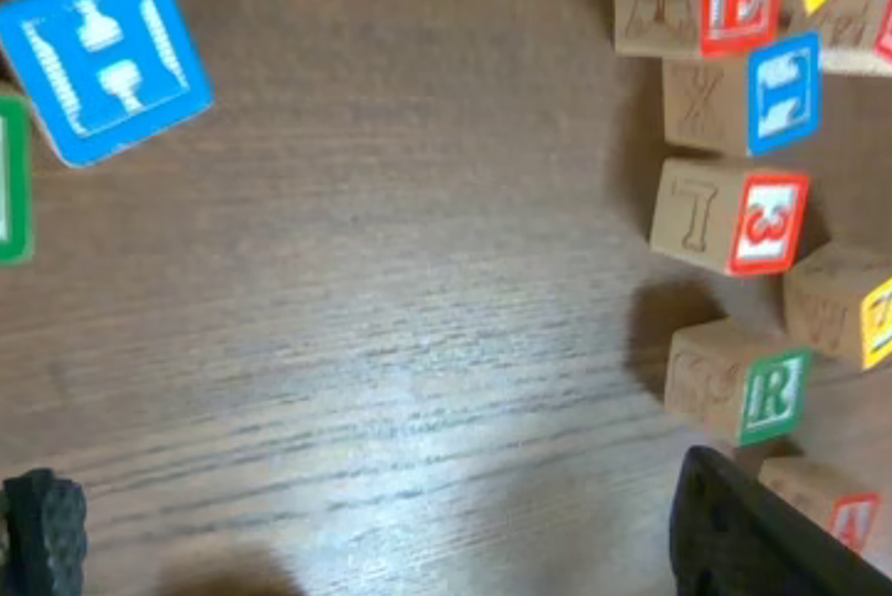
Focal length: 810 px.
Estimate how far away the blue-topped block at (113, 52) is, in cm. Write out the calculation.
True size ~ 2.9 cm
Endpoints: (27, 91), (181, 23)
Apparent size = sqrt((181 - 27)**2 + (91 - 23)**2) = 168 px
Distance from the camera = focal length * true size / apparent size = 810 * 2.9 / 168 = 14.0 cm
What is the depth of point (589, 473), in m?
0.28
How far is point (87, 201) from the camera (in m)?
0.18
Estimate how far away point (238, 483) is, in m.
0.21
